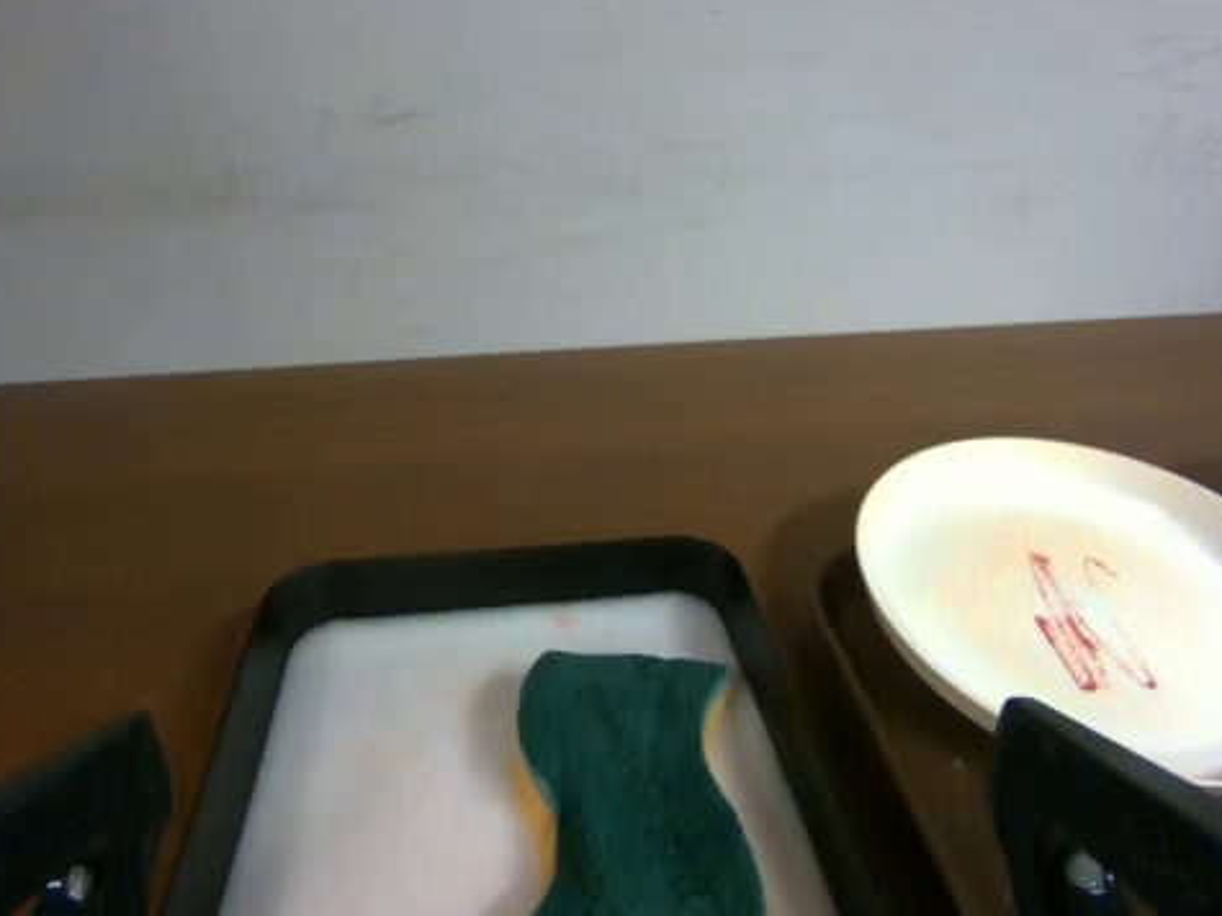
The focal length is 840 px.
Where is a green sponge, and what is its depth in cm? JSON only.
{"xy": [636, 824], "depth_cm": 23.8}
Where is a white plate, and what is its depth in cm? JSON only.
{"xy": [1081, 585], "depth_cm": 35.7}
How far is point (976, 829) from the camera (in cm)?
27.1
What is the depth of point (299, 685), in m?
0.31
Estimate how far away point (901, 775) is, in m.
0.26
